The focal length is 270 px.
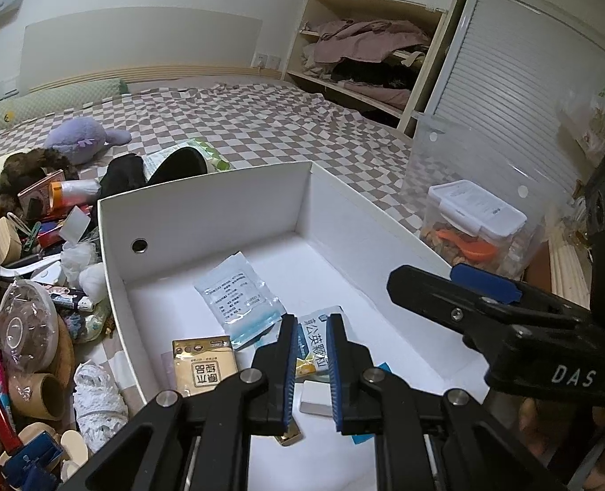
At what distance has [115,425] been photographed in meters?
0.135

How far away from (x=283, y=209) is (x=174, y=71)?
1.114 metres

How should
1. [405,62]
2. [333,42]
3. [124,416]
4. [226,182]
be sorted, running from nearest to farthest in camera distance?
[124,416] → [226,182] → [405,62] → [333,42]

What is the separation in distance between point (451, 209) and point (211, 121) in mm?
673

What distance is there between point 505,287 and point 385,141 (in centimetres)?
88.2

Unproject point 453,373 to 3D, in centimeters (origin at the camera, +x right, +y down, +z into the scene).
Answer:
(16.8, 14.2, 24.6)

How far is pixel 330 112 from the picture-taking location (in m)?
0.989

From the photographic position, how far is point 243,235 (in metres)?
0.342

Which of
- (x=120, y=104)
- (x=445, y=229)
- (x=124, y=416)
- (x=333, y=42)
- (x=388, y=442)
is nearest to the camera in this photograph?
(x=388, y=442)

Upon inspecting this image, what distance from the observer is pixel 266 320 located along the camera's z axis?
0.864 feet

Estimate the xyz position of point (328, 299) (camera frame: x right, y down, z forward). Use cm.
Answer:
(3.0, 6.4, 32.2)

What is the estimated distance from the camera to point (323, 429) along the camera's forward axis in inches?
7.92

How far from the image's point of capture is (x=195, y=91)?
895 millimetres

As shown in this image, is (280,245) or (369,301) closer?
(369,301)

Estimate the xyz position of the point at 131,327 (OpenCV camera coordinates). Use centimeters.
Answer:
(-13.7, 6.4, 18.0)

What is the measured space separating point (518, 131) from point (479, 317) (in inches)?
39.25

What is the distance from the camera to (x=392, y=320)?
305 mm

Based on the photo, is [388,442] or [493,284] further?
[493,284]

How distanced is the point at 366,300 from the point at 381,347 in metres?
0.066

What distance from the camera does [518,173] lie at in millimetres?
322

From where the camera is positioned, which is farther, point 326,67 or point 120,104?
point 326,67

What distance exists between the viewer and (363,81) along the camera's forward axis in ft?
3.731
